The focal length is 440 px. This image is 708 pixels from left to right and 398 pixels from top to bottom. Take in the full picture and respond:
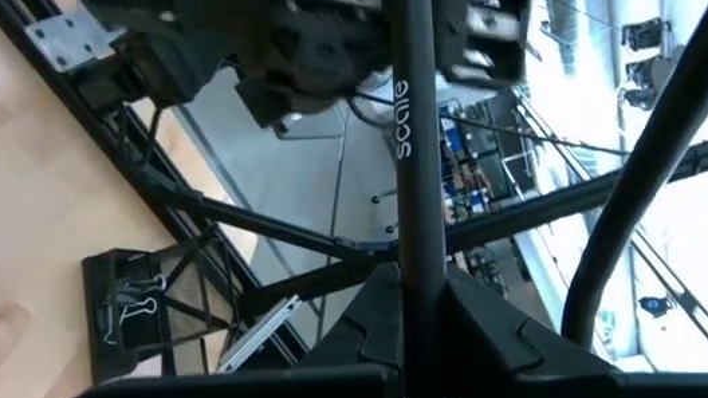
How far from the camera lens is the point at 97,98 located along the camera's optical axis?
508 mm

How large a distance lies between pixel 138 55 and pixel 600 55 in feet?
14.193

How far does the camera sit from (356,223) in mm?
4467

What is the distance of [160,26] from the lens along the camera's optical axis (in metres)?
0.176

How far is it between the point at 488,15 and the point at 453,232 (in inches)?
16.89

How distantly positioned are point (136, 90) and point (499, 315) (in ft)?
1.749

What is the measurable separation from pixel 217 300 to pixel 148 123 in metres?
0.266

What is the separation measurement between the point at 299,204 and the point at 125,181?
2767mm

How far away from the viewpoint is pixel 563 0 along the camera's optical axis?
3864mm

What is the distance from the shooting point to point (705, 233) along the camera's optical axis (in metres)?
3.197

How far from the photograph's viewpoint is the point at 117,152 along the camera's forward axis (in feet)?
1.768

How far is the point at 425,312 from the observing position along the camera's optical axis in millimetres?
87

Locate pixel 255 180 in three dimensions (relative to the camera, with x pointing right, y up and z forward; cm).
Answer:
(-61.3, 11.7, 277.0)

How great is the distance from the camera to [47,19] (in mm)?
495

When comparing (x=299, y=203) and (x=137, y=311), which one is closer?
(x=137, y=311)

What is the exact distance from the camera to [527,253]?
4.725m

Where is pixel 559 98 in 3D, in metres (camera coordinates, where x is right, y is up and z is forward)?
(2.093, 1.021, 4.280)

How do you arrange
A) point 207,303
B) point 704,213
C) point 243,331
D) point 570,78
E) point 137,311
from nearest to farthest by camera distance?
point 137,311
point 207,303
point 243,331
point 704,213
point 570,78

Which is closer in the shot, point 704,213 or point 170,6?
point 170,6

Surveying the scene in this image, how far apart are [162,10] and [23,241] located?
0.342 meters

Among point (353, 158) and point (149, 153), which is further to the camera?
point (353, 158)

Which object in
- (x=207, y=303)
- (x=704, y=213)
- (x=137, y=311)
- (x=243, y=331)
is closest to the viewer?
(x=137, y=311)

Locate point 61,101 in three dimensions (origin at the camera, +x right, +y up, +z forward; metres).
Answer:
(-0.324, 0.109, 0.499)
